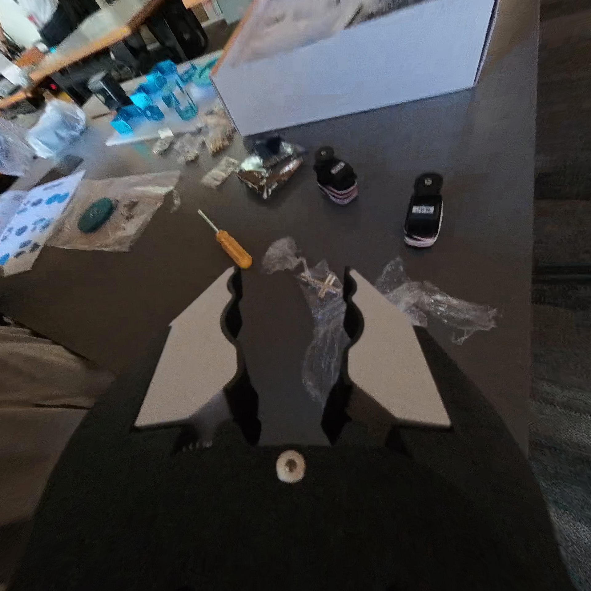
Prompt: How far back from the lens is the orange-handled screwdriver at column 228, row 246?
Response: 30.4 centimeters

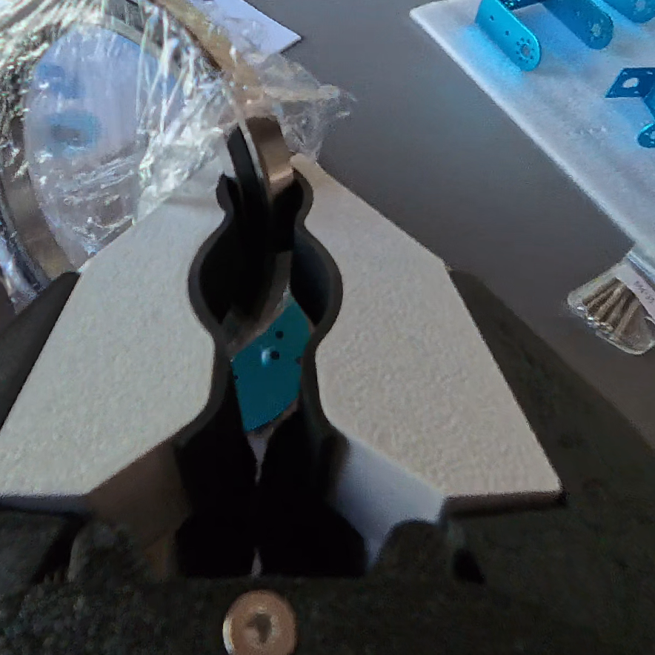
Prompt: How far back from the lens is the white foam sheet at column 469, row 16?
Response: 39.2 centimeters

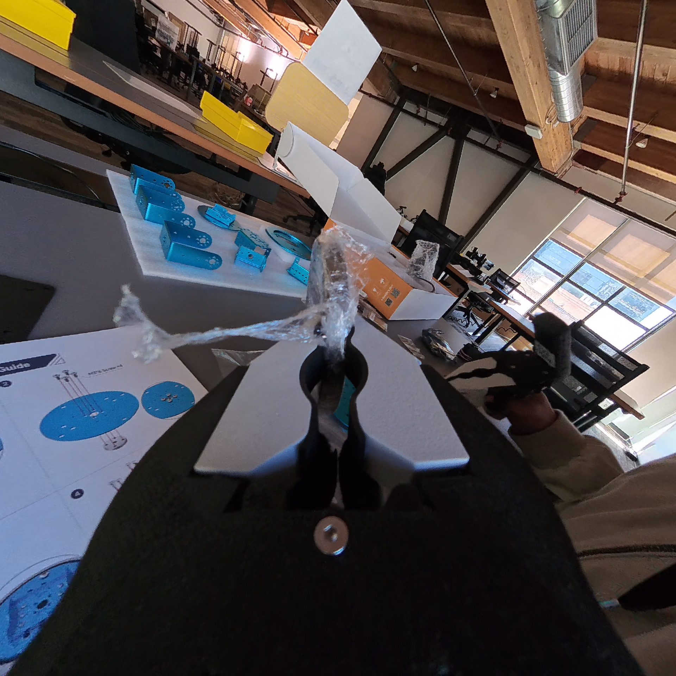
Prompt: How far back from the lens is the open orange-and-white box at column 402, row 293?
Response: 58.7 centimeters

